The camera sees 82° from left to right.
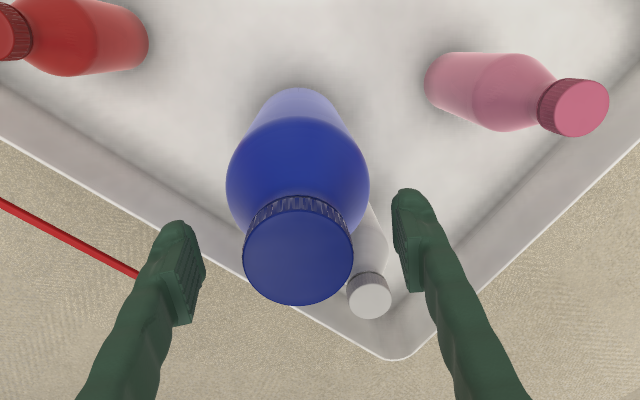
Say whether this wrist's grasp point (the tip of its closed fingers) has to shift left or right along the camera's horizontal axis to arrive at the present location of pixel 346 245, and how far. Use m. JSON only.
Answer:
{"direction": "right", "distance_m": 0.022}

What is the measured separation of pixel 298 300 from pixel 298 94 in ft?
0.690

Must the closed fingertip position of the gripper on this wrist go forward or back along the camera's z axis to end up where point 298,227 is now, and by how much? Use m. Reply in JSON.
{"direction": "back", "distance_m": 0.026}

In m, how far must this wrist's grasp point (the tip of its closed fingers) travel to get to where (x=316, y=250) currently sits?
0.024

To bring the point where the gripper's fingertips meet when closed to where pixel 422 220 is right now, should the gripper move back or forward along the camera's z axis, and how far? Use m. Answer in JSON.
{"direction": "back", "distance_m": 0.024}

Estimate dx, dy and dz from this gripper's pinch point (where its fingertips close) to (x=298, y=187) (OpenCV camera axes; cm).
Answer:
(0.1, -2.3, 0.2)

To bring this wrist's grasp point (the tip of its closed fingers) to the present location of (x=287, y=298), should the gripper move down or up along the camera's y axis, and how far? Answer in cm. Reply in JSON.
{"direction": "down", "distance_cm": 2.6}

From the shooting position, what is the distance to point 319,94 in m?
0.371

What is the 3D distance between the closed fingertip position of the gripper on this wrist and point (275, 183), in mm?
29

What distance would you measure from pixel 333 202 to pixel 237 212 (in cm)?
6.1

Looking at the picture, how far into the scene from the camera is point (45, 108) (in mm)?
380

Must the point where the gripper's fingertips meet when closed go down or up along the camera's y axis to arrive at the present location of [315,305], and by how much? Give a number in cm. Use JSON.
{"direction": "down", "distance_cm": 10.1}

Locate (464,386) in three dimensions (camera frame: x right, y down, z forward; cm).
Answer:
(3.3, 4.3, 8.6)

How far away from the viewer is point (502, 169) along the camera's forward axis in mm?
435

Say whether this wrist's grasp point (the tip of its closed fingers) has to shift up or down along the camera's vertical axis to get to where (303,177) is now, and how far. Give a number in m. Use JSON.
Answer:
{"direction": "up", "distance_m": 0.029}

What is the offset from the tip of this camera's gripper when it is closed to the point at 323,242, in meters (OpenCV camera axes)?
(0.013, 0.000, -0.022)

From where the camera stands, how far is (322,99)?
0.339 m

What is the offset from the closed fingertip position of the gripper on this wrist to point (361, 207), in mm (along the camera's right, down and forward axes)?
(36, -13, 44)

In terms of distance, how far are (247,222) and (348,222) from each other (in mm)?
54

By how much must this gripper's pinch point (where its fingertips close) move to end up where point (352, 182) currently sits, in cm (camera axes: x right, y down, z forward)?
(2.9, -2.7, 2.9)
